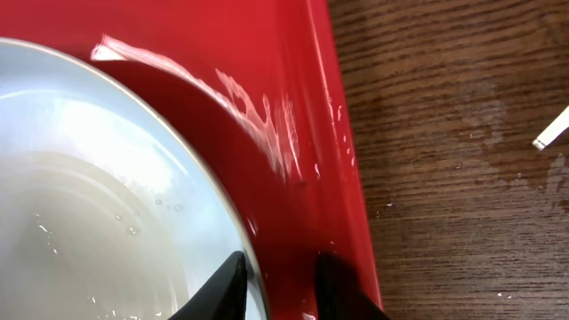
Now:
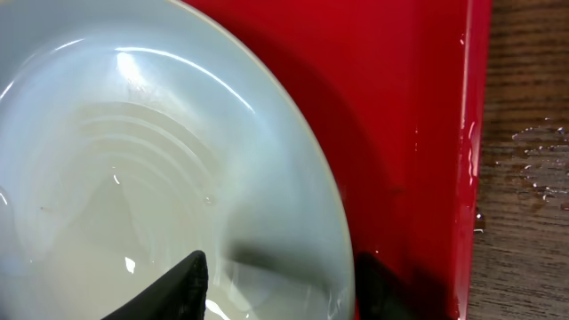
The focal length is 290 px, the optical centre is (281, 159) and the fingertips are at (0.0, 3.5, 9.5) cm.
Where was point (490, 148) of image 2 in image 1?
[377, 125]
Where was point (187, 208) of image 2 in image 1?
[114, 243]
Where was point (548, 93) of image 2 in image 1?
[414, 65]
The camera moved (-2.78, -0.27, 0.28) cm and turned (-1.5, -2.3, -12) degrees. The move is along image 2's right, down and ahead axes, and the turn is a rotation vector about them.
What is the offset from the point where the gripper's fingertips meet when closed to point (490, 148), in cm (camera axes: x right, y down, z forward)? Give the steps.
In image 1: (377, 125)
Lens distortion: small
With the camera's turn undone = (377, 125) rotated by (1.5, 2.3, 12) degrees = (396, 139)
Shift in x = 396 - 490 = -94 px
Pixels from centre = 396 - 281 = 115 px
Depth = (focal length * move right - pixels from centre * move ahead) / shift = (290 * (-2.78) - 115 * 0.28) / (-94) = (-806.2 - 32.2) / (-94) = -838.4 / (-94) = 8.9 cm
Right of the camera = (x - centre x) * depth / focal length = (490 - 281) * 8.9 / 290 = 6.4 cm
Down from the camera = (y - centre y) * depth / focal length = (148 - 159) * 8.9 / 290 = -0.3 cm
From the fingertips = (right, down, depth) - fingertips = (6.4, -0.3, 8.9) - (0.0, 3.5, 9.5) = (6.4, -3.8, -0.6) cm
Is that point where the fingertips would close? no
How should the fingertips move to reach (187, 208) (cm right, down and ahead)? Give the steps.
In image 1: (114, 243)
Lens distortion: small
With the camera's turn undone = (114, 243) rotated by (1.5, 2.3, 12) degrees = (117, 199)
Shift in x = 117 - 187 = -70 px
Pixels from centre = 117 - 281 = -164 px
Depth = (focal length * move right - pixels from centre * move ahead) / shift = (290 * (-2.78) - (-164) * 0.28) / (-70) = (-806.2 - (-45.92)) / (-70) = -760.28 / (-70) = 10.9 cm
Right of the camera = (x - centre x) * depth / focal length = (187 - 281) * 10.9 / 290 = -3.5 cm
Down from the camera = (y - centre y) * depth / focal length = (208 - 159) * 10.9 / 290 = 1.8 cm
From the fingertips = (right, down, depth) - fingertips = (-3.5, 1.8, 10.9) - (0.0, 3.5, 9.5) = (-3.5, -1.7, 1.4) cm
Is that point where the fingertips would close? no
